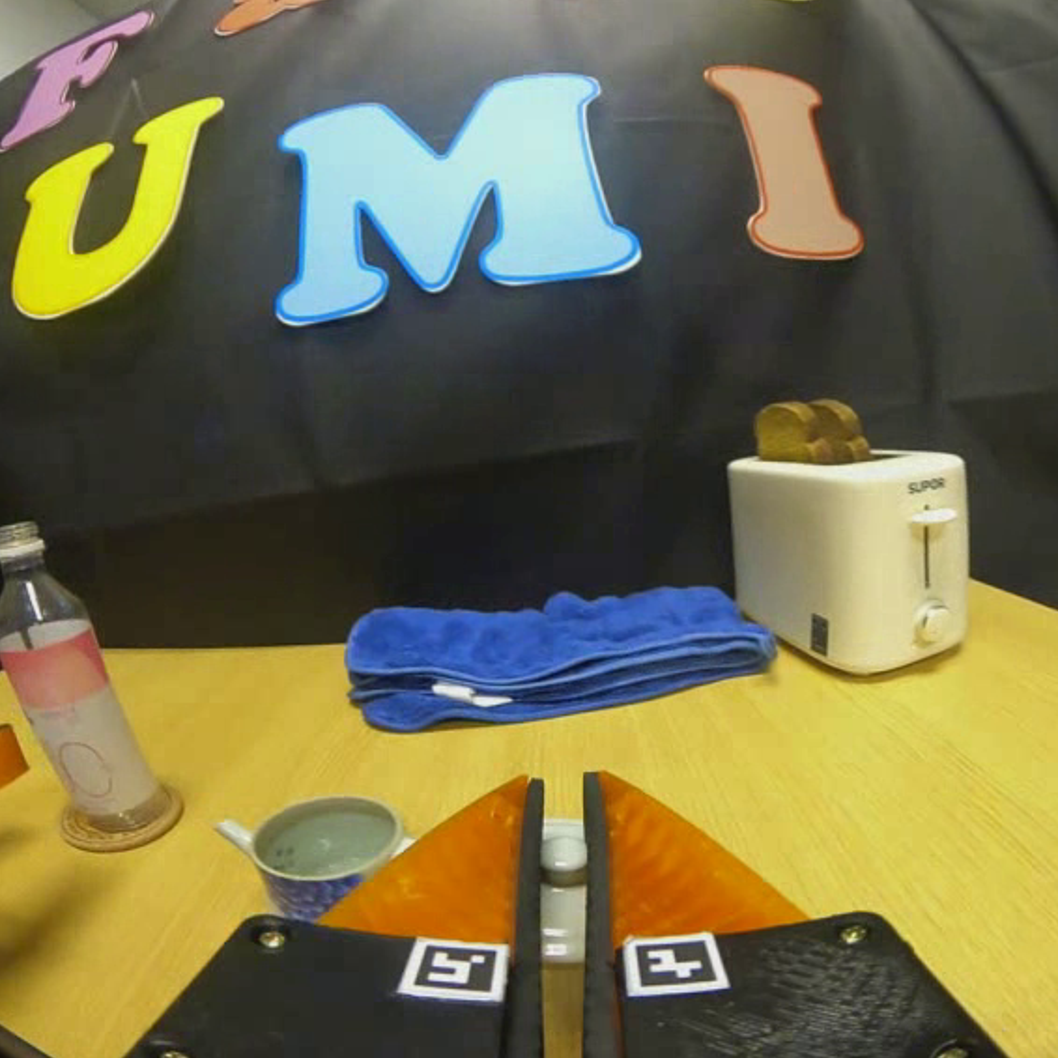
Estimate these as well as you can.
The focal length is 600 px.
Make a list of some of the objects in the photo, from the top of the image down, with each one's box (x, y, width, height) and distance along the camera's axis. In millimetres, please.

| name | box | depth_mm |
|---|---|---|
| colorful letter | [705, 65, 159, 195] | 591 |
| colorful letter | [275, 73, 366, 254] | 557 |
| white toaster | [727, 450, 241, 223] | 374 |
| blue towel | [348, 587, 428, 144] | 444 |
| blue and white cup | [217, 796, 194, 126] | 179 |

